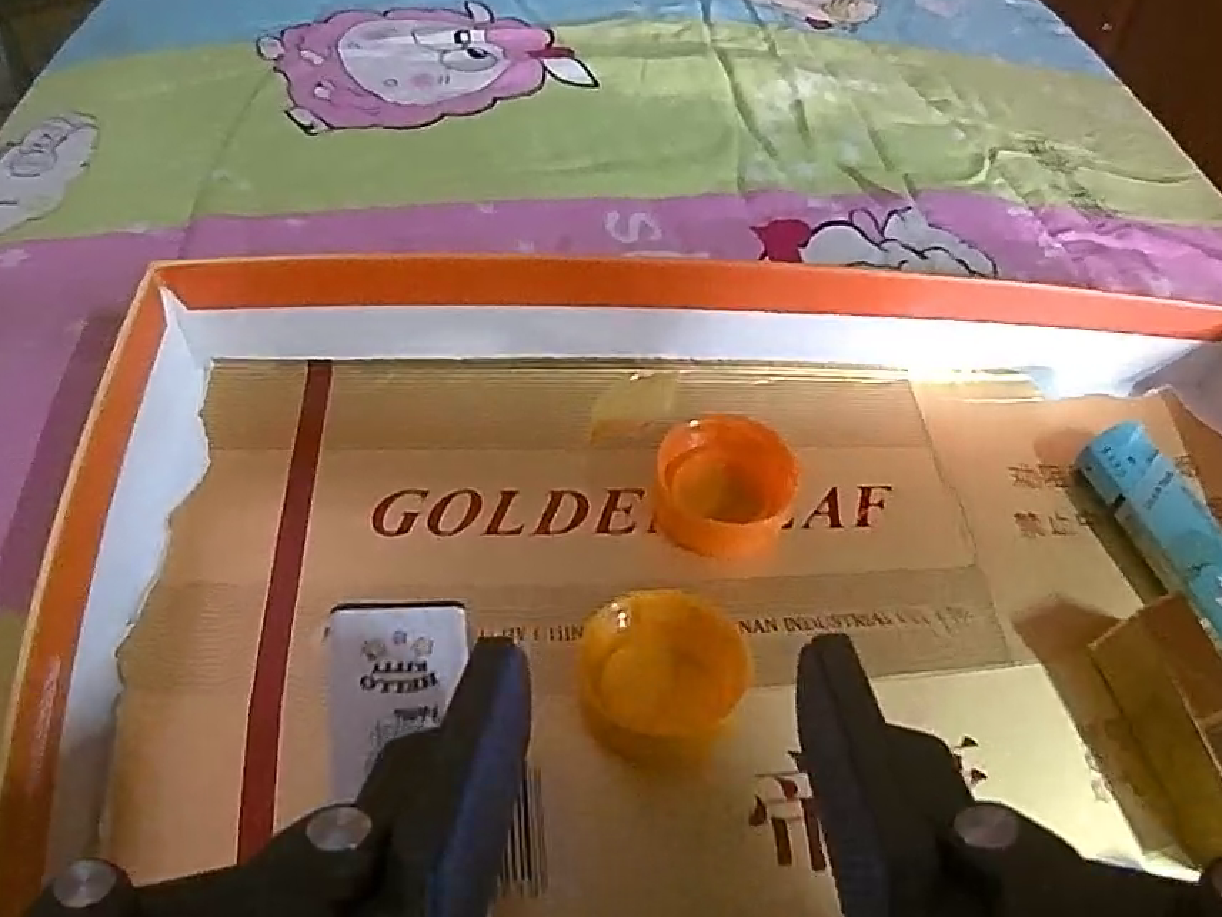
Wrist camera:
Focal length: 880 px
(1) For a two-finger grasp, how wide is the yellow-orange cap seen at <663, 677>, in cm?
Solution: roughly 3.1 centimetres
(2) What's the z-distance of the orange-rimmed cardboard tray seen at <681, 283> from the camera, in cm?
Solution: roughly 19.4 centimetres
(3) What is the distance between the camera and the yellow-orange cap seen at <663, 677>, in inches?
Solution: roughly 6.0 inches
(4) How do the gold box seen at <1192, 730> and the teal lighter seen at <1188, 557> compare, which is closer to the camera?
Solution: the gold box
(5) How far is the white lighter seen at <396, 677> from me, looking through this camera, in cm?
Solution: roughly 13.9 centimetres
